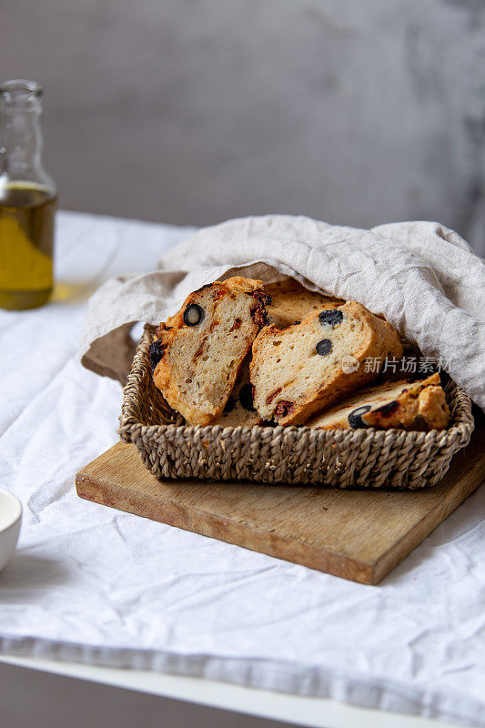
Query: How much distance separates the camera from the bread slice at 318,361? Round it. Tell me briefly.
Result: Roughly 94 centimetres from the viewpoint.
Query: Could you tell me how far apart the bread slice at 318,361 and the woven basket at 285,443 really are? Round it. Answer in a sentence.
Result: They're about 7 centimetres apart.
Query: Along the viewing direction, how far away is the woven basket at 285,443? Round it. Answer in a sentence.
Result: It's 90 centimetres away.
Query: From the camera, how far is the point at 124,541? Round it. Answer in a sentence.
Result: Its depth is about 89 centimetres.
